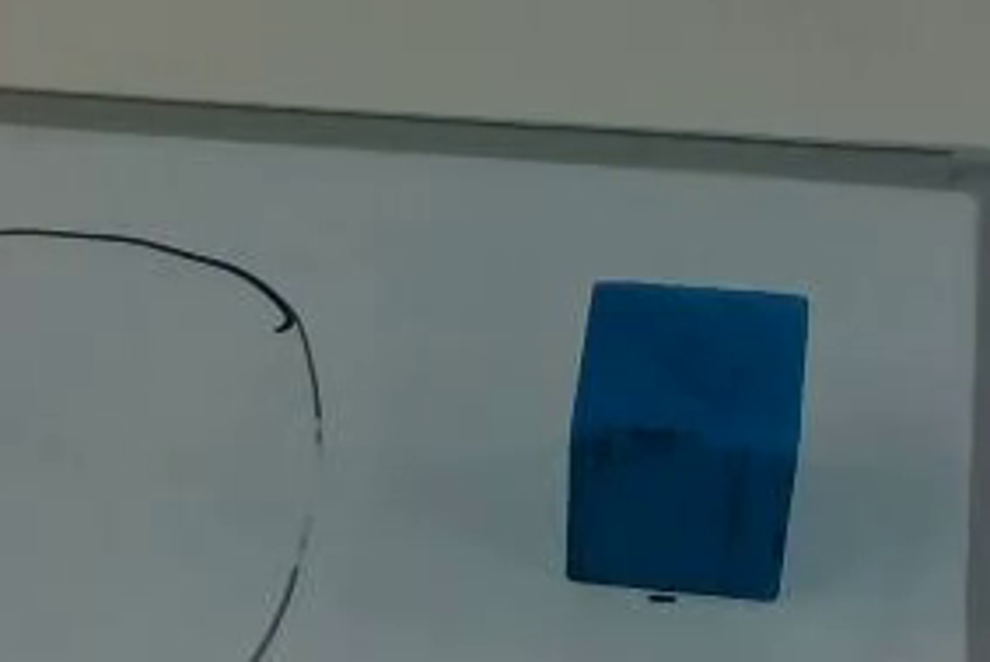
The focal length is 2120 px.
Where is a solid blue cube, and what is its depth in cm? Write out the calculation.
Position in the image: (690, 376)
Edge pixels: (674, 588), (696, 288)
Apparent size = √((696 - 674)² + (588 - 288)²) = 301 px
Actual size ≈ 6.8 cm
Depth = focal length · actual size / apparent size = 2120 · 6.8 / 301 = 47.9 cm
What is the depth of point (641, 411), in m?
0.453
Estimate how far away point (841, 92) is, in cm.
60.8
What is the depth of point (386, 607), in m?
0.488
